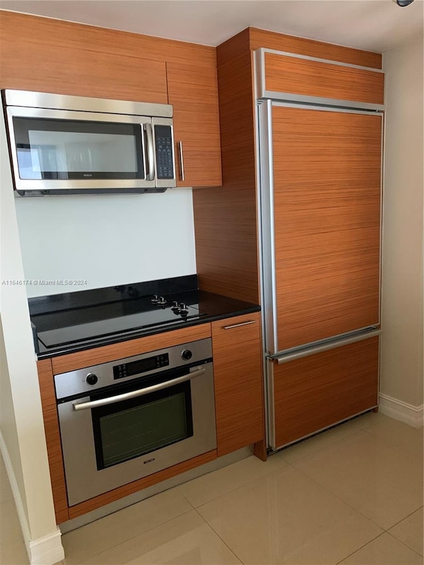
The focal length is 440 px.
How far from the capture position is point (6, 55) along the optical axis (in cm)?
178

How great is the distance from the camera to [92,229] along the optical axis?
2.39 m

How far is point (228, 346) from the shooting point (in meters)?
2.21

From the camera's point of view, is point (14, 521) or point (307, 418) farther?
point (307, 418)

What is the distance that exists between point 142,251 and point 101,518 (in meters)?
1.37

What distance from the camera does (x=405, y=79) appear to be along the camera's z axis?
248 centimetres

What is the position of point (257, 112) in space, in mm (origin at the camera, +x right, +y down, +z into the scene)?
(216, -809, 2111)

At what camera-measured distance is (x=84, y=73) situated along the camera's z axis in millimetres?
1950

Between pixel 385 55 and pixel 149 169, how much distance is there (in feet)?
5.20

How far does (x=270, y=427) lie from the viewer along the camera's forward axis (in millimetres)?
2375

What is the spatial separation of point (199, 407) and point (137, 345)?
475 mm

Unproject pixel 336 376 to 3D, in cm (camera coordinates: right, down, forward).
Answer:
(73, 55, 258)

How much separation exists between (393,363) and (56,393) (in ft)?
6.72

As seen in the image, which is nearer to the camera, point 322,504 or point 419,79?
point 322,504

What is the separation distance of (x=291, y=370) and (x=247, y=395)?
275 mm

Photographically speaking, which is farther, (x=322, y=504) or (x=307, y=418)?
(x=307, y=418)

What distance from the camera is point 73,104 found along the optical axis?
1.92m

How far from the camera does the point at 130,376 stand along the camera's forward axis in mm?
1935

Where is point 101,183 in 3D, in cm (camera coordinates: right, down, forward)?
(-50, -45, 201)

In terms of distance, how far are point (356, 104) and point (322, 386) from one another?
1566 mm

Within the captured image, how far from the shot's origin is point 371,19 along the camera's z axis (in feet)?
6.80
